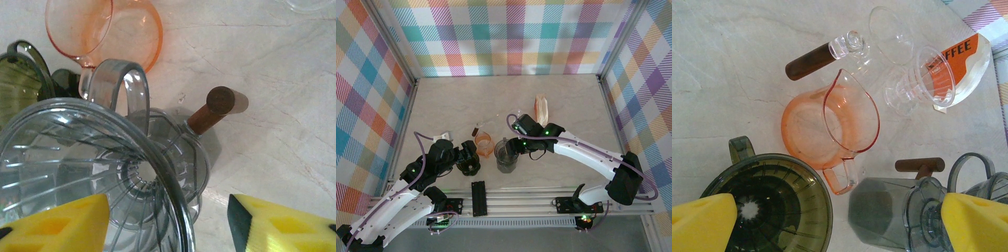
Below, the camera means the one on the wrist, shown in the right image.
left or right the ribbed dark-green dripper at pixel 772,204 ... left
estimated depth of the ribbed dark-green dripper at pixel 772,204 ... 0.209 m
